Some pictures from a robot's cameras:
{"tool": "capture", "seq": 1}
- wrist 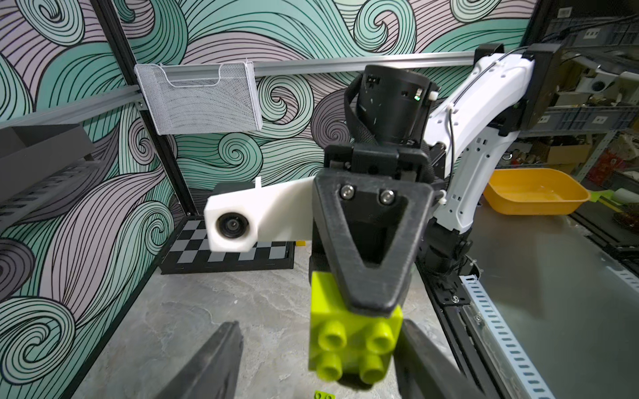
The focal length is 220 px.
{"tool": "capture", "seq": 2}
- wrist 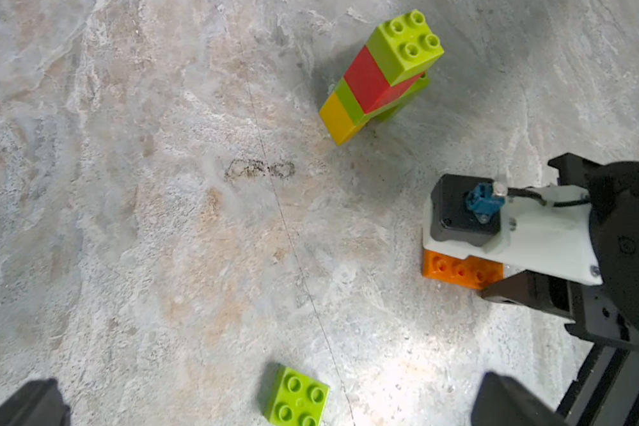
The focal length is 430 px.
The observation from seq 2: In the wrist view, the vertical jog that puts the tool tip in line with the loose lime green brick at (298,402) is 17.4 centimetres down.
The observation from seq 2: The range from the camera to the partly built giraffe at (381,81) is 27.9 centimetres.
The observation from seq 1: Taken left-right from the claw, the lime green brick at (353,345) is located 1.4 centimetres right.
